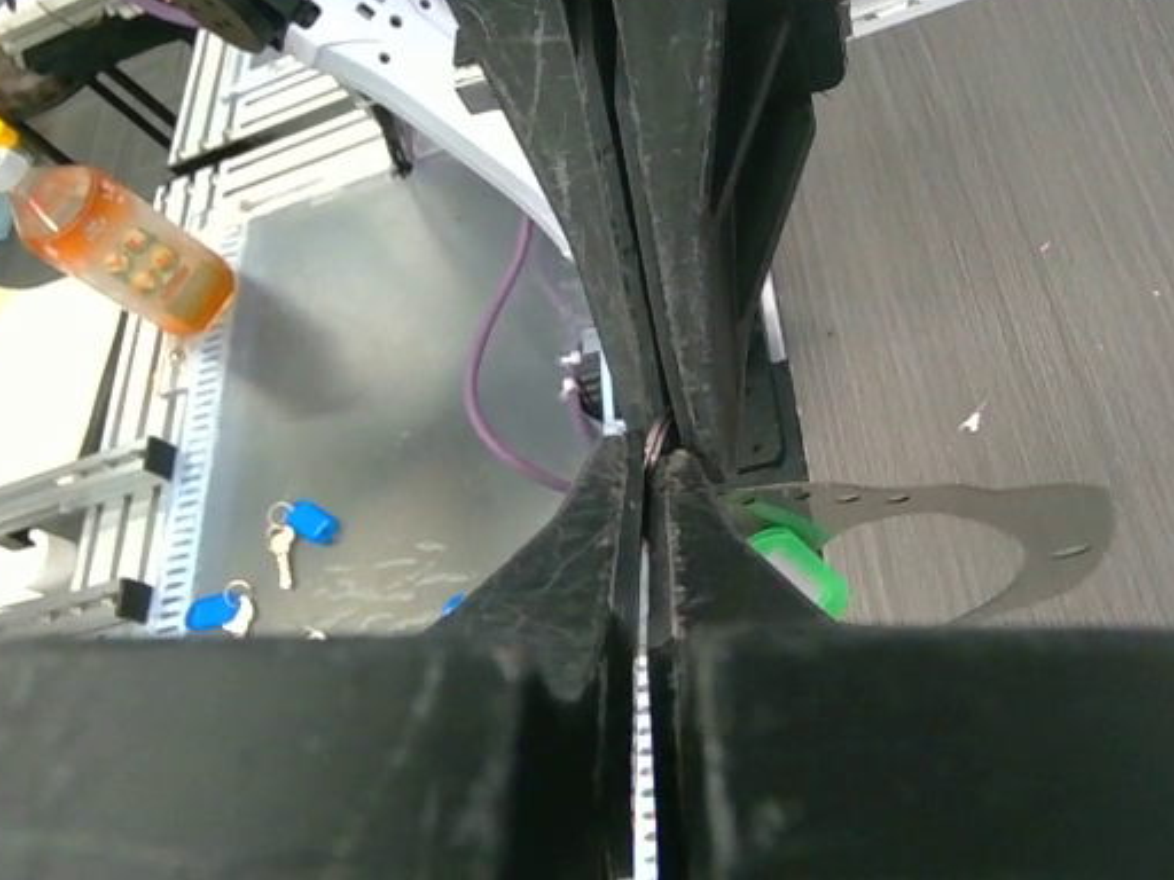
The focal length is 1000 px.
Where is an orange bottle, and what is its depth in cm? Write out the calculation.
Position in the image: (90, 228)
Edge pixels: (76, 275), (132, 191)
Size in pixels = √((132 - 76)² + (275 - 191)²) = 101 px
True size ≈ 7.5 cm
Depth = focal length · true size / size in pixels = 1000 · 7.5 / 101 = 74.3 cm
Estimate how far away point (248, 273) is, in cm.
86.5
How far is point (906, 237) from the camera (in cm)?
64.1
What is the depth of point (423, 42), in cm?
47.0
